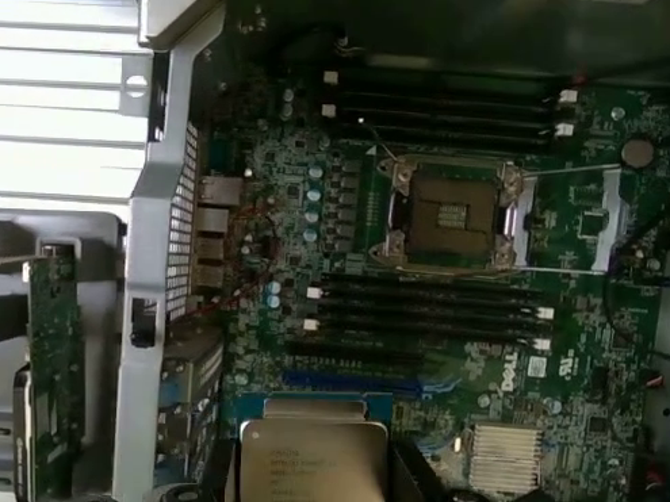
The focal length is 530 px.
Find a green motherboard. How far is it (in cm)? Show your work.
Pixel: (539, 366)
Opposite edges: (228, 274), (659, 299)
Size in the image = √((659 - 228)² + (299 - 274)²) = 432 px
Real size ≈ 29.1 cm
Depth = focal length × real size / size in the image = 530 × 29.1 / 432 = 35.7 cm
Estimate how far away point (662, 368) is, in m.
0.369
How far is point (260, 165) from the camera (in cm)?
36.1
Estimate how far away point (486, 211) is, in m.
0.351
